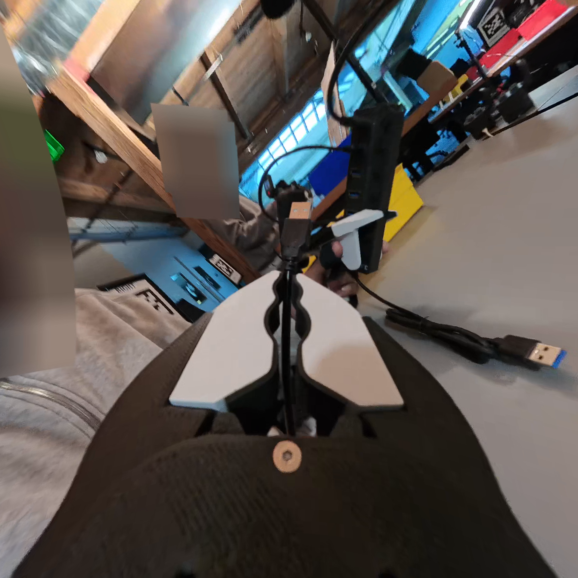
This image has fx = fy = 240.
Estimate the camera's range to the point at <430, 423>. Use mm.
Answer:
61 mm
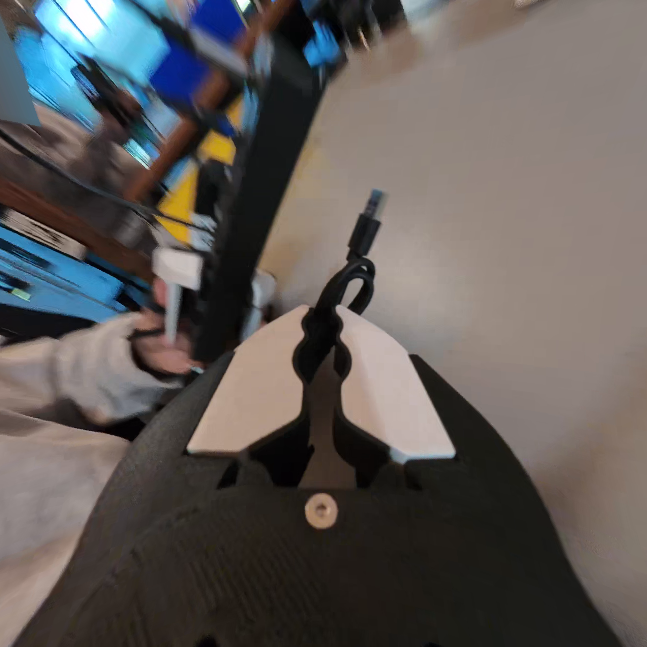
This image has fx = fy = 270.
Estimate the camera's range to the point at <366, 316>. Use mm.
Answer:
210 mm
